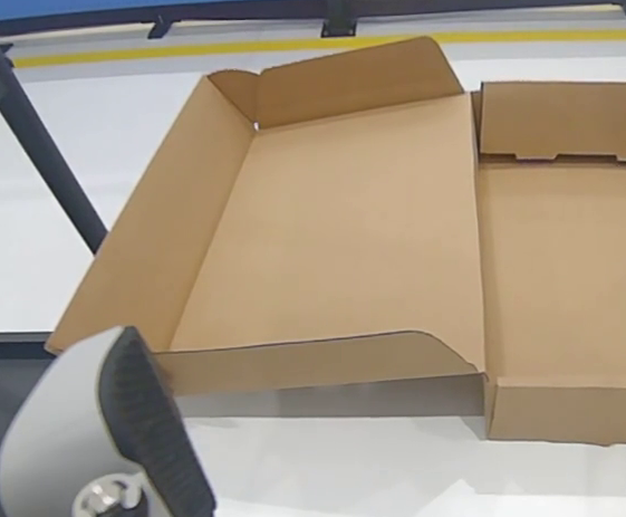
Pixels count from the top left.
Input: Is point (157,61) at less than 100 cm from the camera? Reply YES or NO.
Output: NO
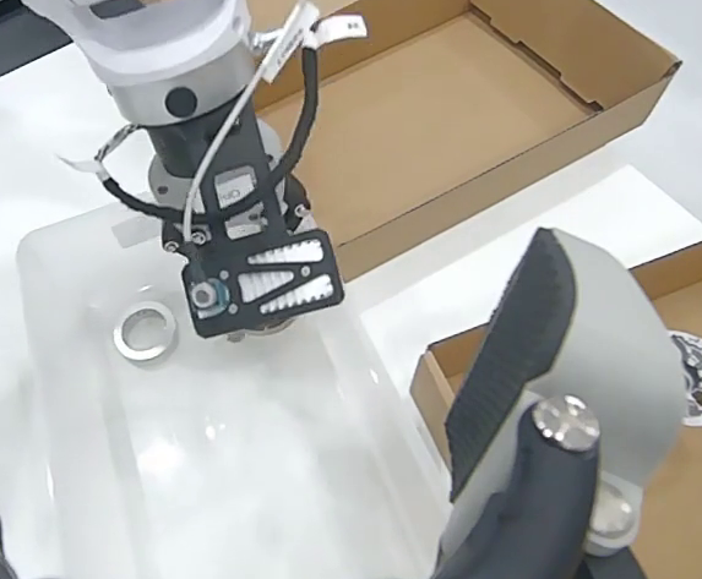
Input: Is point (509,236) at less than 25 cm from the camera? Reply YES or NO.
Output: NO
